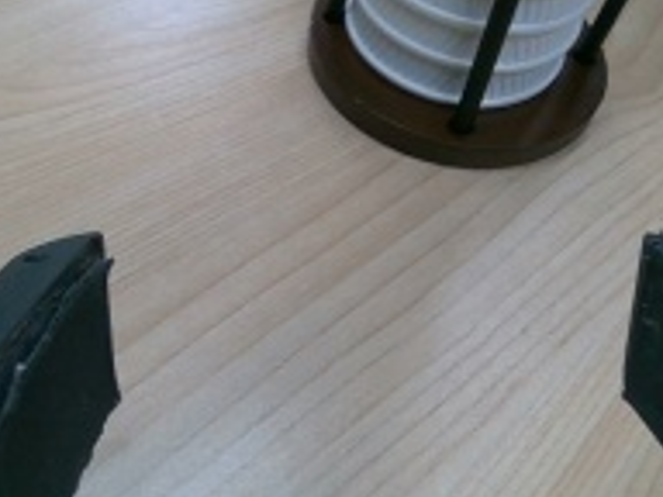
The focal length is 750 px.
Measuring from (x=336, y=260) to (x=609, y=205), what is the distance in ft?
0.31

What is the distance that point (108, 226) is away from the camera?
215 millimetres

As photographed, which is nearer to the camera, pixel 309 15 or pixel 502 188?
pixel 502 188

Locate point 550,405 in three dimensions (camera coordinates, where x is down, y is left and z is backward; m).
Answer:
(0.042, -0.058, -0.203)

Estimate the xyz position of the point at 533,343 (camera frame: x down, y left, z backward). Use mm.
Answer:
(26, -56, -213)

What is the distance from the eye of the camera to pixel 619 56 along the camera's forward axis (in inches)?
11.64

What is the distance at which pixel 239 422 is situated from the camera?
18.7 centimetres

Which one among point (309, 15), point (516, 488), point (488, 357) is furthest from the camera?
point (309, 15)

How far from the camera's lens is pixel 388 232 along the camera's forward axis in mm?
228

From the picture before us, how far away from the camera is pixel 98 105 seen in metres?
0.24

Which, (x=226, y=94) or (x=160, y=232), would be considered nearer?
(x=160, y=232)

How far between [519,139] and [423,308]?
70mm

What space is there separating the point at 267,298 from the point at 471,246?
0.07m

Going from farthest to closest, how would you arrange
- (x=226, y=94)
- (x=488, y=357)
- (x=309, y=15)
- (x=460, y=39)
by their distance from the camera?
(x=309, y=15) > (x=226, y=94) > (x=460, y=39) > (x=488, y=357)

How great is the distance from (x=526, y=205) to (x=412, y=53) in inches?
2.38

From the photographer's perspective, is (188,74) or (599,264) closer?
(599,264)

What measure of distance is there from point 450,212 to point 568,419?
7.1 cm

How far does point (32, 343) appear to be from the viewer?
2.94 inches

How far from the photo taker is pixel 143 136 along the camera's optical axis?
0.24 meters

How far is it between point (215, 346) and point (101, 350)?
107 mm

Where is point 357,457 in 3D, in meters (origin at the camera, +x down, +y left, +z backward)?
(0.052, -0.006, -0.187)

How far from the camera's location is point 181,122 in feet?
0.80

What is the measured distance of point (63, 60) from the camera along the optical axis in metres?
0.25
